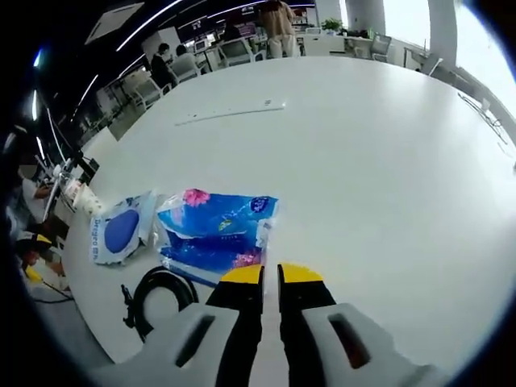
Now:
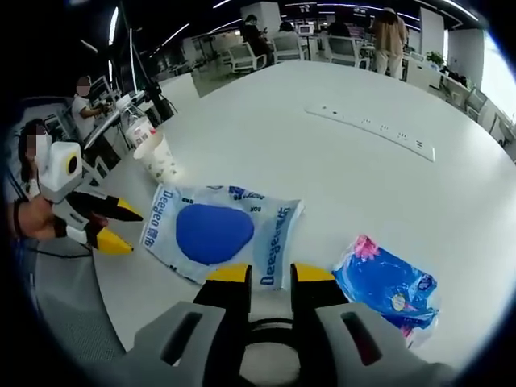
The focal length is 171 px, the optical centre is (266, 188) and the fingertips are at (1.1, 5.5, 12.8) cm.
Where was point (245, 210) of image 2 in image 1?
[133, 208]
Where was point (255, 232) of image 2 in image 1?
[140, 217]
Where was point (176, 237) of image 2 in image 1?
[106, 244]
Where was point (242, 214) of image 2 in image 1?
[132, 211]
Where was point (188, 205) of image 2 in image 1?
[108, 222]
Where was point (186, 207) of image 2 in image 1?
[108, 224]
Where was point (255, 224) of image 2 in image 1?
[139, 212]
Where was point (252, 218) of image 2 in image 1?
[136, 210]
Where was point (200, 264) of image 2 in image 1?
[118, 252]
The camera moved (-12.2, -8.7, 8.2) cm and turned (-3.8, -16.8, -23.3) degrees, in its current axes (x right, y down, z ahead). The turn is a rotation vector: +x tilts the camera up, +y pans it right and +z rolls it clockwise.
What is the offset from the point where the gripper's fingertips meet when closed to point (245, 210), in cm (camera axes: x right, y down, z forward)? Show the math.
In image 1: (133, 208)
Lens distortion: too large to triangulate
Estimated depth: about 20.1 cm
Right of the camera = (x - centre x) * depth / focal length = (245 - 266) * 20.1 / 171 = -2.5 cm
Down from the camera = (y - centre y) * depth / focal length = (210 - 188) * 20.1 / 171 = 2.6 cm
Offset = (right, down, depth) - fingertips = (-2.5, 2.6, 20.1) - (1.1, 5.5, 12.8) = (-3.6, -2.9, 7.3) cm
Between the fingers? no
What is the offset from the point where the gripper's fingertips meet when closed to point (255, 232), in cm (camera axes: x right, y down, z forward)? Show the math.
In image 1: (140, 217)
Lens distortion: too large to triangulate
Estimated depth: about 18.2 cm
Right of the camera = (x - centre x) * depth / focal length = (255 - 266) * 18.2 / 171 = -1.2 cm
Down from the camera = (y - centre y) * depth / focal length = (232 - 188) * 18.2 / 171 = 4.7 cm
Offset = (right, down, depth) - fingertips = (-1.2, 4.7, 18.2) - (1.1, 5.5, 12.8) = (-2.3, -0.8, 5.4) cm
Between the fingers? no
